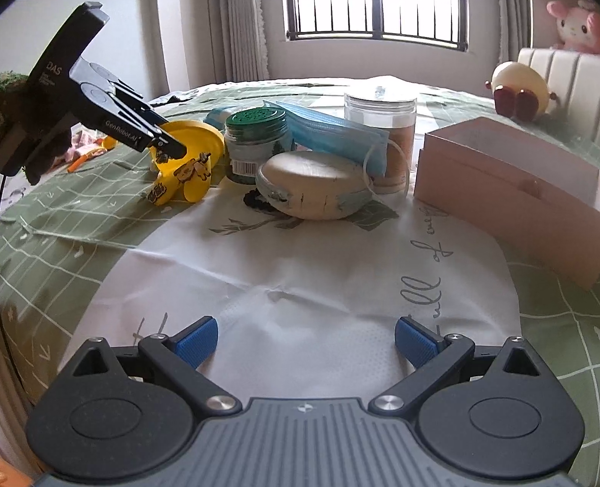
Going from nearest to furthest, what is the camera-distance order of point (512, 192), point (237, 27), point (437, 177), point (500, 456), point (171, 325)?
point (500, 456) < point (171, 325) < point (512, 192) < point (437, 177) < point (237, 27)

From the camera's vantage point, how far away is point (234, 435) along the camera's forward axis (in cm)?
4.5

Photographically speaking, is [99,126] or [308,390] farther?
[99,126]

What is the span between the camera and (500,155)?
30.9 centimetres

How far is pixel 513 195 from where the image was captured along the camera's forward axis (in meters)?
0.180

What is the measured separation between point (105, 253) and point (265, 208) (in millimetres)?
158

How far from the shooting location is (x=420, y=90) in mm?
882

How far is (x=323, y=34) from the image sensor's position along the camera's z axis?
179.9 cm

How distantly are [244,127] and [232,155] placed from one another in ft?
0.112

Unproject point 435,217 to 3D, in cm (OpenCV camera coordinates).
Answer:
(11.8, -2.3, 22.9)

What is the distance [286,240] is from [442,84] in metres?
2.178

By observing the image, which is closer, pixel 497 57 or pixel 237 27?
pixel 497 57

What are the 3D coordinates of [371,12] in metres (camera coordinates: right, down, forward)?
(0.529, -1.766, 1.584)

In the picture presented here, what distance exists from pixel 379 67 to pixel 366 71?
100mm

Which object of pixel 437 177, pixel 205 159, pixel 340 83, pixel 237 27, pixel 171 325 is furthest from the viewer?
pixel 237 27

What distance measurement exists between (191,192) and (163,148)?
57mm

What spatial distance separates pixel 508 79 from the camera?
2.057ft

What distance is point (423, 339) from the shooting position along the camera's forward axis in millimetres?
100

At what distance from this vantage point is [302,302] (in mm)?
171

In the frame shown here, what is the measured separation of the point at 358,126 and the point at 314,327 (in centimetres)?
18.5

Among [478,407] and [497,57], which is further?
[497,57]

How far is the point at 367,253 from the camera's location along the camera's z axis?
20.0cm

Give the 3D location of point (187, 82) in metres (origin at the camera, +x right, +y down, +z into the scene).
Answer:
(-0.805, -1.162, 1.692)
